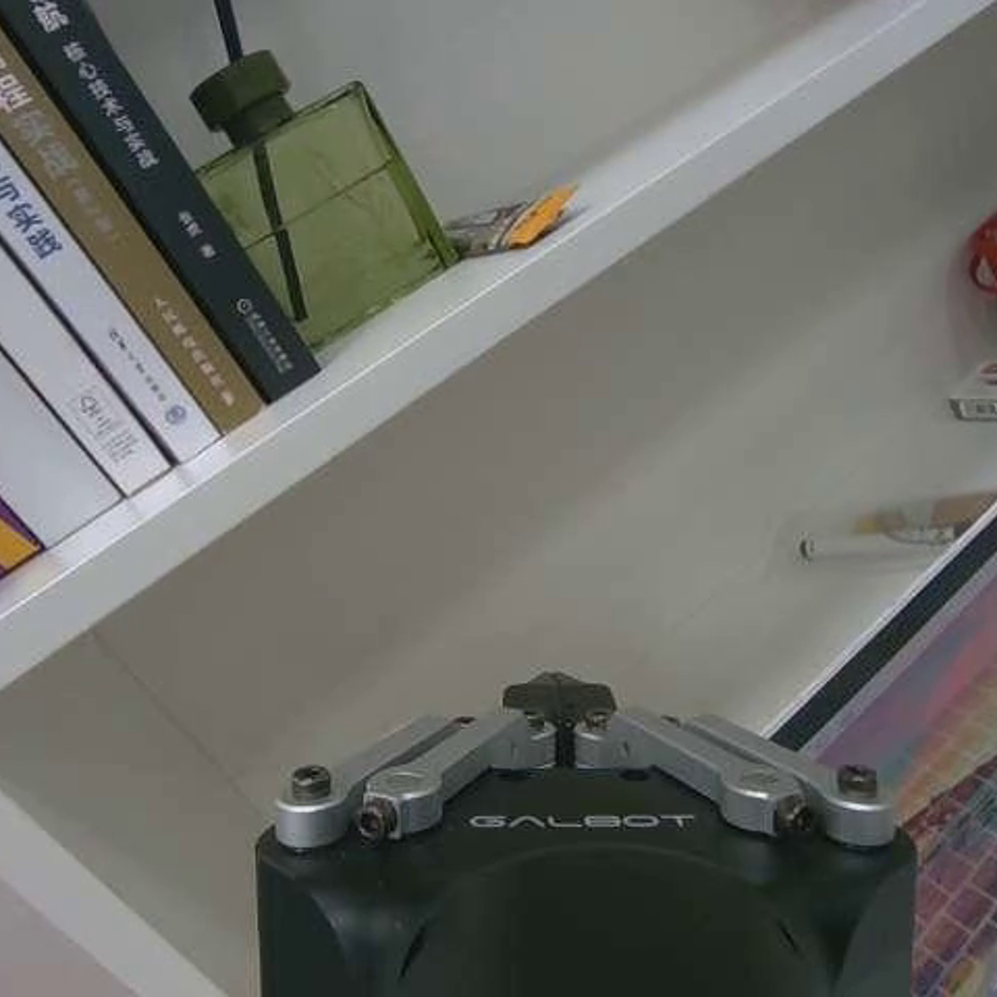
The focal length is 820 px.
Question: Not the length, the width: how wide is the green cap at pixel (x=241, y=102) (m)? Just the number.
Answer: 0.040

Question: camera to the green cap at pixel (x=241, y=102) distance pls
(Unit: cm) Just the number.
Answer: 34.8

